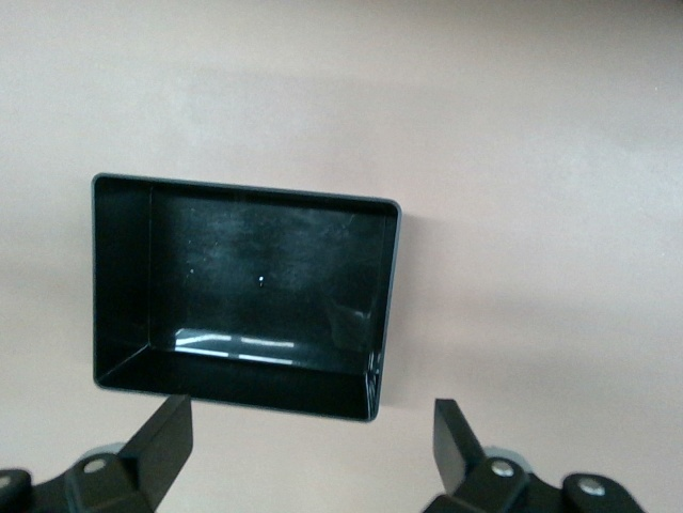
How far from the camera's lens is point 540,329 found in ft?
1.69

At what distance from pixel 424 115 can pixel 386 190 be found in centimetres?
9.8

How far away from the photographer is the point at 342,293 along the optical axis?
51.9cm

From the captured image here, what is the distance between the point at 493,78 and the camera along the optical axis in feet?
1.56

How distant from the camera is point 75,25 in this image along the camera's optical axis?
49.9 cm

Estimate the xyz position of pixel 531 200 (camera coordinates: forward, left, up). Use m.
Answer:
(0.494, -0.226, 0.069)

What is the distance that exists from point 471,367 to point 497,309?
0.08 meters

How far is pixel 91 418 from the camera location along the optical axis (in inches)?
22.73

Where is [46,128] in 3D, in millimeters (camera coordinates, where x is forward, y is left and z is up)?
(520, 379, 164)

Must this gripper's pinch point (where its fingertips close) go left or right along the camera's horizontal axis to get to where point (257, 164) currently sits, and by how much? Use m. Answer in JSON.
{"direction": "left", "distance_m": 0.096}

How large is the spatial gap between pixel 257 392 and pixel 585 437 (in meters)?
0.43

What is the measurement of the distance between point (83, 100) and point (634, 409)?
0.80m

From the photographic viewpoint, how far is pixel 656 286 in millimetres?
499

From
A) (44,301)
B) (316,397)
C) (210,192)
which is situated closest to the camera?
(316,397)

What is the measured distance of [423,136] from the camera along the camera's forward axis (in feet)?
1.61

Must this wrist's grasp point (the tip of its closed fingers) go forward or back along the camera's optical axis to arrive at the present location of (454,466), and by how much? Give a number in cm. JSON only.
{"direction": "back", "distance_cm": 4.3}

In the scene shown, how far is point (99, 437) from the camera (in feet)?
1.91

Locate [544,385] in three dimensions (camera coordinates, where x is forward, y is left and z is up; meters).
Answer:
(0.527, -0.258, -0.163)

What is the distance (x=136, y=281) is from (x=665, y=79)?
0.66 metres

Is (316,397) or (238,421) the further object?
(238,421)

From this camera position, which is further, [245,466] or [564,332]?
[245,466]

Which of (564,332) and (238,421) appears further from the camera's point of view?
(238,421)

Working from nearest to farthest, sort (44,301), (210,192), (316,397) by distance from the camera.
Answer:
(316,397)
(210,192)
(44,301)

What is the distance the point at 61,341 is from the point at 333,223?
411 mm

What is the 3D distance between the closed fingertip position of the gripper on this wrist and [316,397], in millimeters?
328

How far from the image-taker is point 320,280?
518 millimetres

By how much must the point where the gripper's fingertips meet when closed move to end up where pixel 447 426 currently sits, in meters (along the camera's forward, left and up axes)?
(-0.037, -0.043, 0.008)
